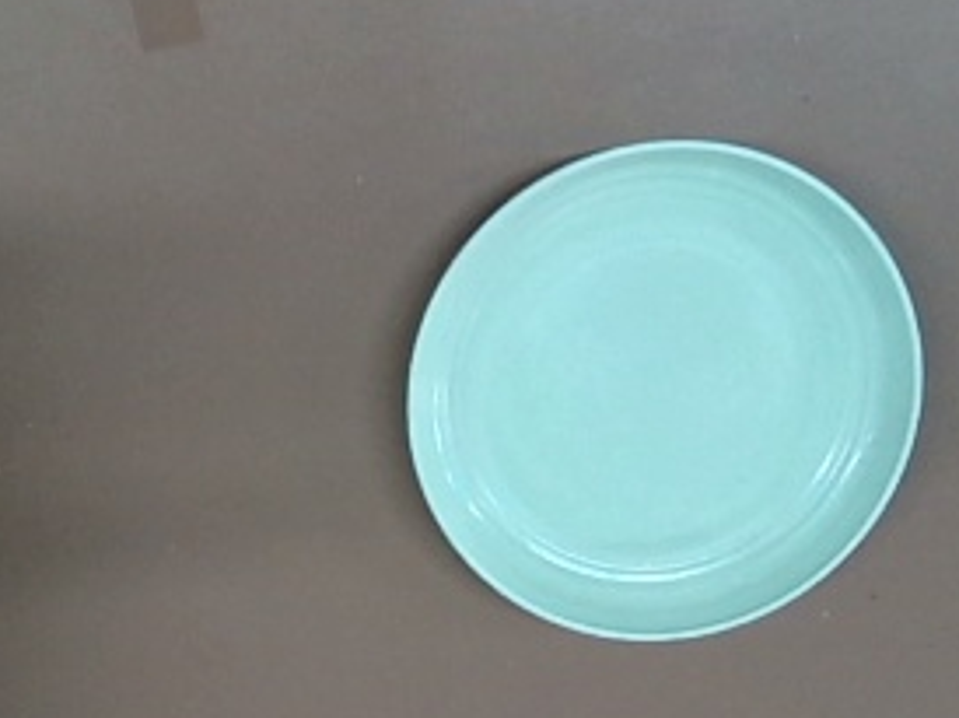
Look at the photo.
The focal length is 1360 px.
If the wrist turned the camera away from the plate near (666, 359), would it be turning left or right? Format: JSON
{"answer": "left"}

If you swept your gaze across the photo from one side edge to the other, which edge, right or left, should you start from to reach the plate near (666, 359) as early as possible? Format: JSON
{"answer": "right"}

